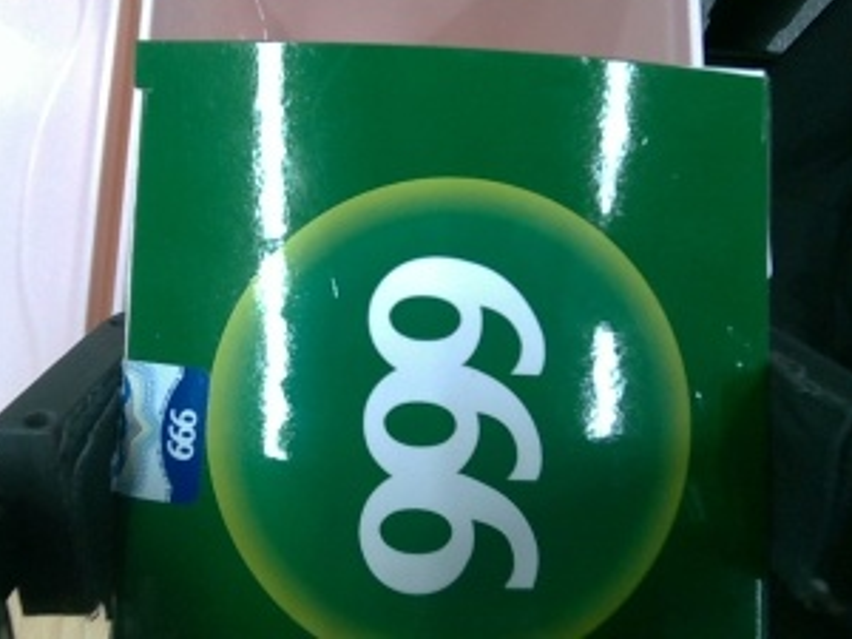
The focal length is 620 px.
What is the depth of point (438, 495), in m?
0.072
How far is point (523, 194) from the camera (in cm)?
7.3
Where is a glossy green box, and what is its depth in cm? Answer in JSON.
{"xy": [452, 245], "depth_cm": 7.3}
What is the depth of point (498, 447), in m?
0.072
